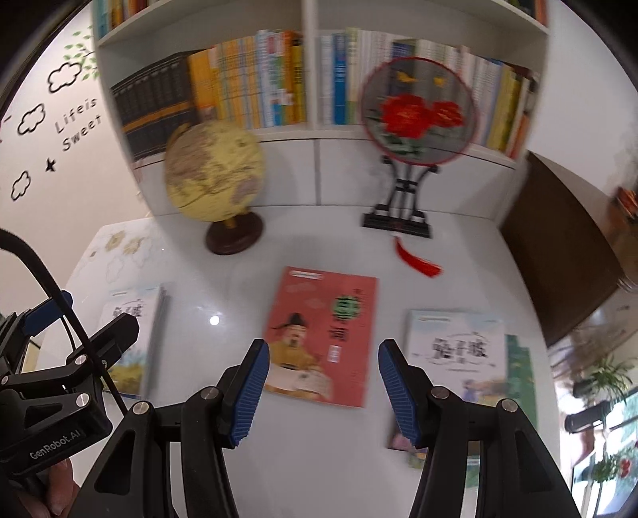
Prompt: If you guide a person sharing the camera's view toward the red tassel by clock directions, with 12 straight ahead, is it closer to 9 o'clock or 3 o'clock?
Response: 3 o'clock

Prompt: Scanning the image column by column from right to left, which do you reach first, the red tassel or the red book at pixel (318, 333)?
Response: The red tassel

